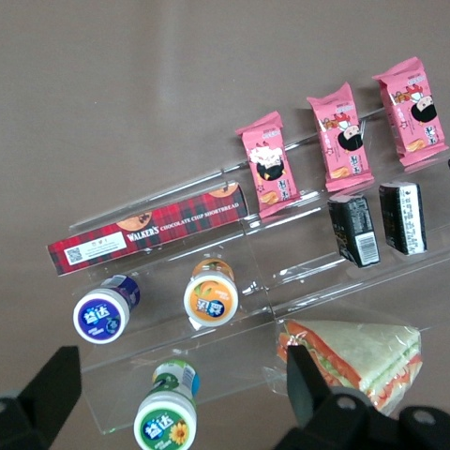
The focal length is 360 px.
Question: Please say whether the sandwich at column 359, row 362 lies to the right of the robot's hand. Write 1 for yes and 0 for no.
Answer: 1

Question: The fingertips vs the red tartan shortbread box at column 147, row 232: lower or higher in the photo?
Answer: The fingertips are lower in the photo.

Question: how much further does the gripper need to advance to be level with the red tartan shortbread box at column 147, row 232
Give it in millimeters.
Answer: The red tartan shortbread box at column 147, row 232: 263 millimeters.

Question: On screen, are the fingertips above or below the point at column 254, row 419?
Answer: In the camera image, the fingertips are above the point at column 254, row 419.

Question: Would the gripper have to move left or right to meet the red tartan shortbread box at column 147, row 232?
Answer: Looks like left.

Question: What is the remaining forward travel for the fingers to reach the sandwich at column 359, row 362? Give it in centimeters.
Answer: Looks like 13.4 centimeters.

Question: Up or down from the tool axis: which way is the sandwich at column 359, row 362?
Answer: The gripper should go down.

